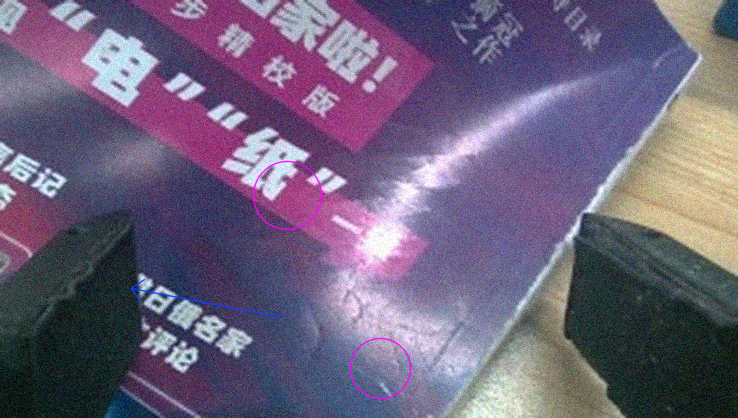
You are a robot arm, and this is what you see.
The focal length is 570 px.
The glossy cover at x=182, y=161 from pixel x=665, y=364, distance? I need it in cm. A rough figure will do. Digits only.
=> 8
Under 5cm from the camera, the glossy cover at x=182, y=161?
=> Nope.
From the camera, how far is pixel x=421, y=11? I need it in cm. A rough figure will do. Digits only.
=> 10
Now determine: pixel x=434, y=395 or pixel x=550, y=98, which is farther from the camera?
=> pixel x=550, y=98
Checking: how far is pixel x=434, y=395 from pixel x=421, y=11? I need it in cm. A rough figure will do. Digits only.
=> 7
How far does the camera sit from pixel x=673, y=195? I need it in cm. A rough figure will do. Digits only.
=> 13
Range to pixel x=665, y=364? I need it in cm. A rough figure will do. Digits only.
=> 7
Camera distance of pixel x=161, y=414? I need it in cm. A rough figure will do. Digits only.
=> 8
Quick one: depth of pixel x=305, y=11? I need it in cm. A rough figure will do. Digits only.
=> 10
